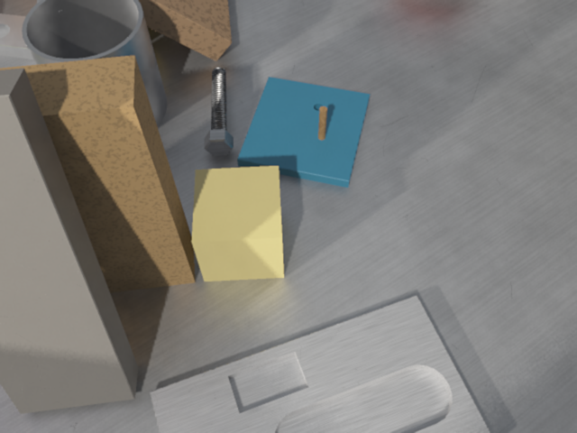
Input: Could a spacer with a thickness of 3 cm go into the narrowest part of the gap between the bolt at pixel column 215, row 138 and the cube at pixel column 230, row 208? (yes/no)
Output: Yes
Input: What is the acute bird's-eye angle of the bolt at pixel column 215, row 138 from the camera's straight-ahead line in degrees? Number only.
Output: 2
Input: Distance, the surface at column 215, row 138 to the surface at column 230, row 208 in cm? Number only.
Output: 9
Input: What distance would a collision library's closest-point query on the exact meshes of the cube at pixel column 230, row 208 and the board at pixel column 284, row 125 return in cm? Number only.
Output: 3
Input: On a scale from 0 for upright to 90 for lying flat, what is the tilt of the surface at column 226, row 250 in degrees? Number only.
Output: 0
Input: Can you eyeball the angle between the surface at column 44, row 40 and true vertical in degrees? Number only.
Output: 0
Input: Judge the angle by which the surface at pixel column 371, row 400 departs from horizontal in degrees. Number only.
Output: 0
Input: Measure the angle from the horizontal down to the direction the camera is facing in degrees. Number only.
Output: 58
